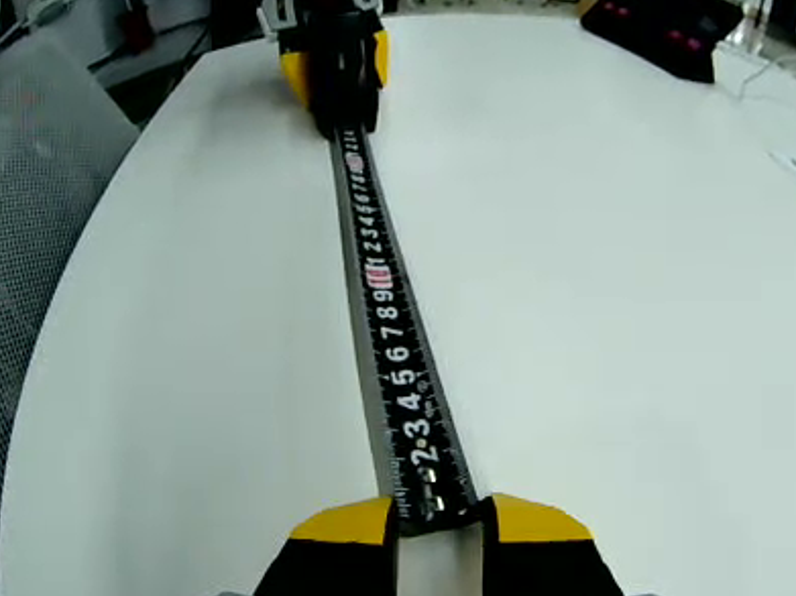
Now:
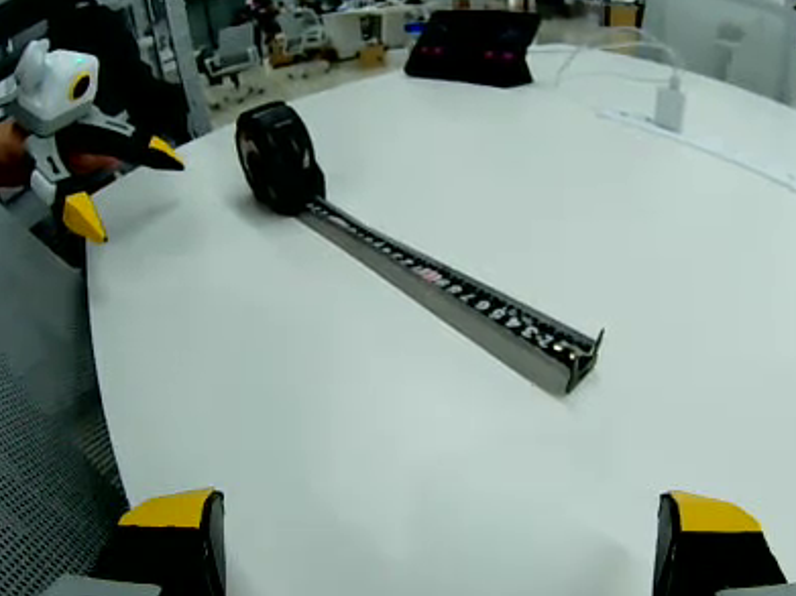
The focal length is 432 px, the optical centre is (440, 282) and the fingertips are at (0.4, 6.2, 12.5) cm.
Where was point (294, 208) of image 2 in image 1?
[327, 131]
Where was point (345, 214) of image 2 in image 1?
[371, 157]
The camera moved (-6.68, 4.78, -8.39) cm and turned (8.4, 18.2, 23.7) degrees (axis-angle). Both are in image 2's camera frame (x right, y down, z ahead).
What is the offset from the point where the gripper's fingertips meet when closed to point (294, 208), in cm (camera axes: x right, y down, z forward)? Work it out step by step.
Match in image 1: (327, 131)
Lens distortion: small
Corrected for the turn = (327, 131) rotated by (-8.4, -18.2, -23.7) degrees = (123, 274)
Shift in x = 123 − 294 = -171 px
Pixels from centre = 123 − 440 = -317 px
Depth = (focal length × move right − pixels from centre × move ahead) ÷ shift = (432 × (-6.68) − (-317) × (-8.39)) ÷ (-171) = (-2885.76 − 2659.63) ÷ (-171) = -5545.39 ÷ (-171) = 32.4 cm
Right of the camera ≈ -11.6 cm
Down from the camera ≈ -5.9 cm
From the fingertips = (right, down, depth) − fingertips = (-11.6, -5.9, 32.4) − (0.4, 6.2, 12.5) = (-12.0, -12.1, 19.9) cm
Between the fingers? no
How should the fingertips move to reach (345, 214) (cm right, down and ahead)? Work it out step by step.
Match in image 1: (371, 157)
Lens distortion: small
Corrected for the turn = (371, 157) rotated by (-8.4, -18.2, -23.7) degrees = (187, 282)
Shift in x = 187 − 345 = -158 px
Pixels from centre = 187 − 440 = -253 px
Depth = (focal length × move right − pixels from centre × move ahead) ÷ shift = (432 × (-6.68) − (-253) × (-8.39)) ÷ (-158) = (-2885.76 − 2122.67) ÷ (-158) = -5008.43 ÷ (-158) = 31.7 cm
Right of the camera ≈ -7.2 cm
Down from the camera ≈ -5.1 cm
From the fingertips = (right, down, depth) − fingertips = (-7.2, -5.1, 31.7) − (0.4, 6.2, 12.5) = (-7.6, -11.3, 19.2) cm
Between the fingers? no
